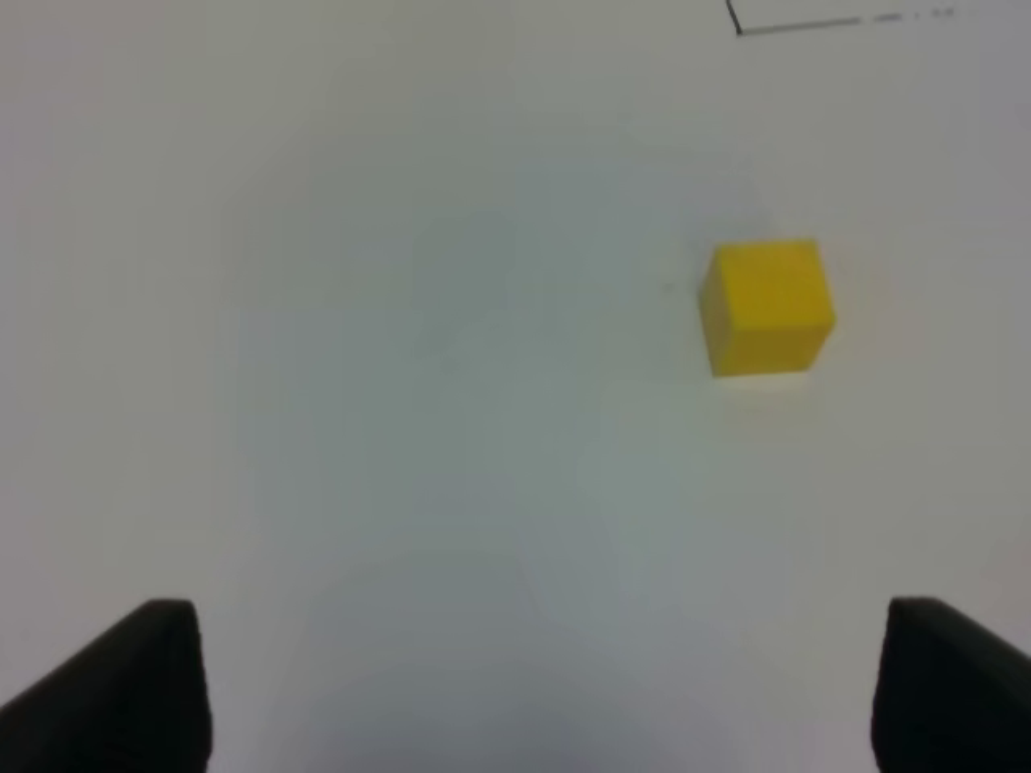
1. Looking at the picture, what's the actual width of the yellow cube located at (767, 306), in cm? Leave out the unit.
5.0
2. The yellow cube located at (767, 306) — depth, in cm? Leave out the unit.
35.4
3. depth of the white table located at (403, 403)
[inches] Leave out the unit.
14.5
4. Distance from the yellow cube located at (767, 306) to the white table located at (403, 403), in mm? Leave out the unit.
139
